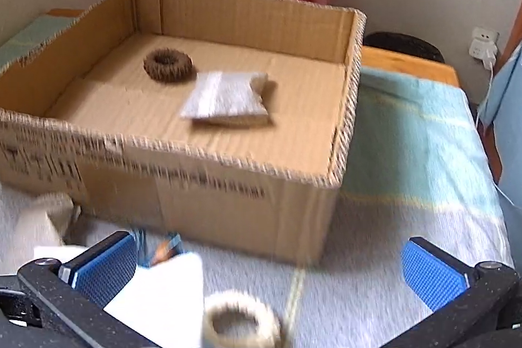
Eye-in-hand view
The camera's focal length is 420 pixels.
Operator: Compare the dark brown scrunchie at [168, 65] with the cream scrunchie at [242, 327]: which one is closer to the camera?
Robot: cream scrunchie
Operator: Find the true width of the small grey sachet. Measure in centimetres. No need to be exact.
Robot: 6
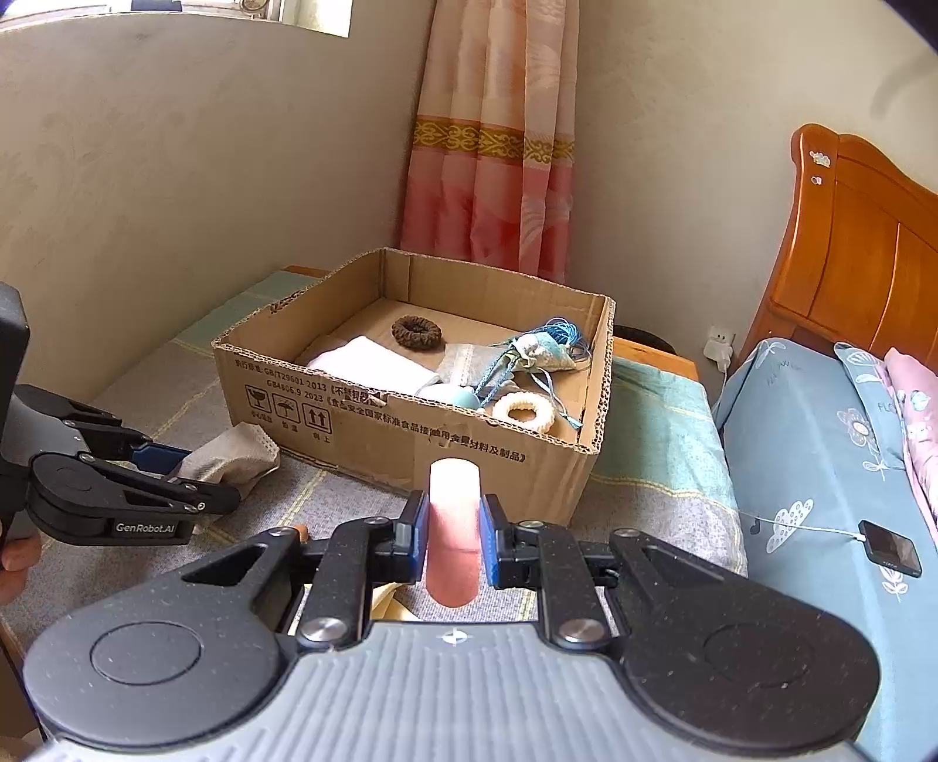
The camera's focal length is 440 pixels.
Operator: Compare the pink curtain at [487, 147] with the blue tasselled sachet: which one is closer to the camera?
Robot: blue tasselled sachet
Operator: Find the true width of the brown scrunchie. Measure in centimetres. No need to be exact.
Robot: 5
